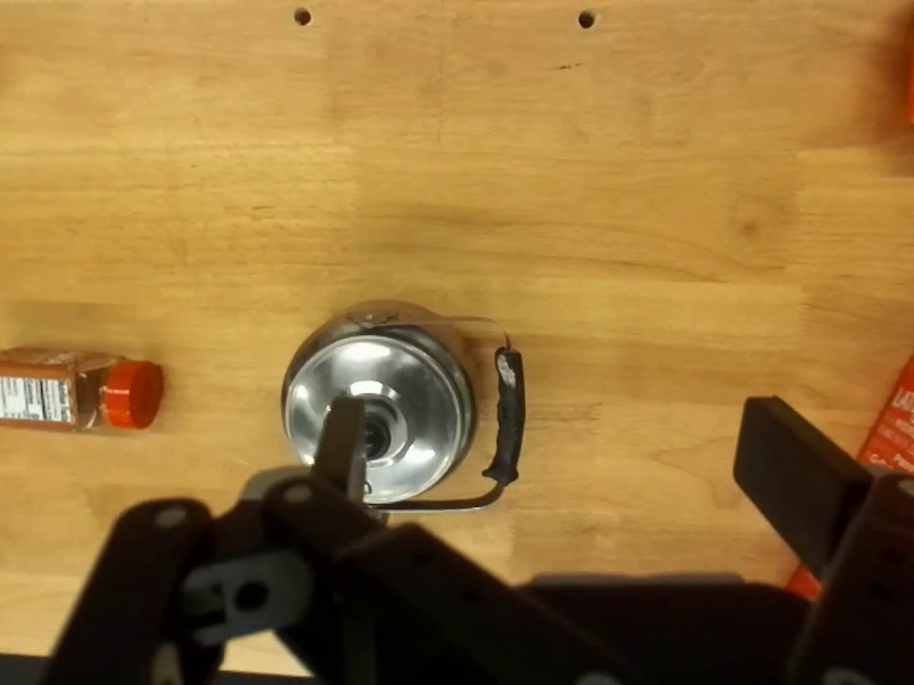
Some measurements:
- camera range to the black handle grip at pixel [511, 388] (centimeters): 35.9
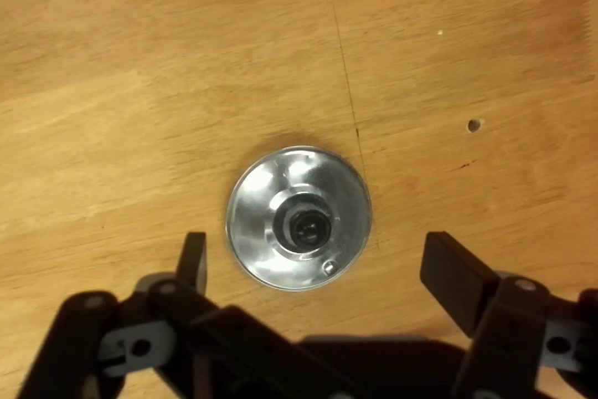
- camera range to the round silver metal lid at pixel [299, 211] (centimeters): 23.9
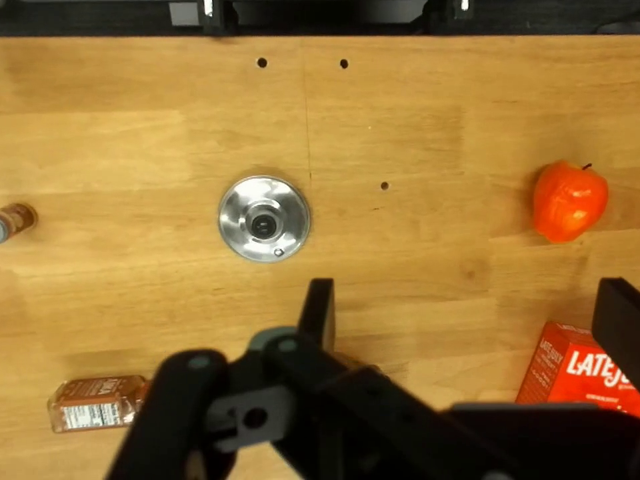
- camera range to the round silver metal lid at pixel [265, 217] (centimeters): 49.2
